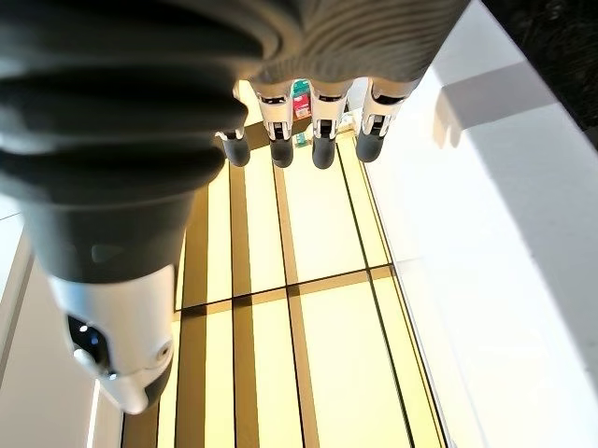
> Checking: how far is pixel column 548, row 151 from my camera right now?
5 inches.
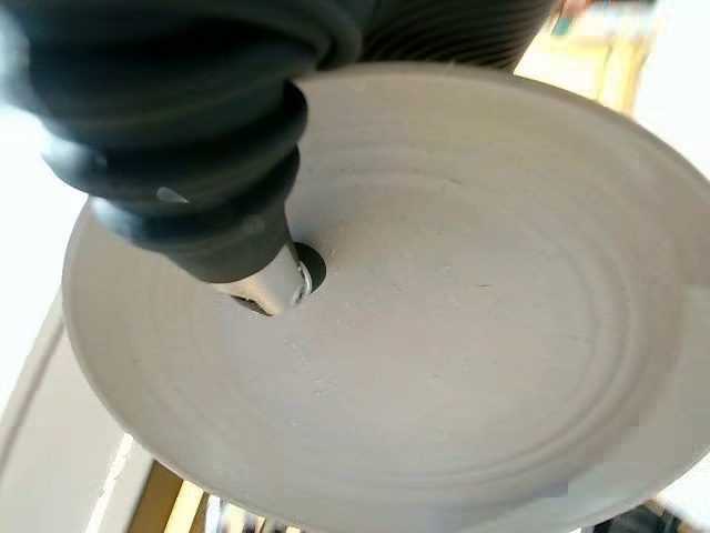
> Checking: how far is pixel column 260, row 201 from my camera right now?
3 inches.
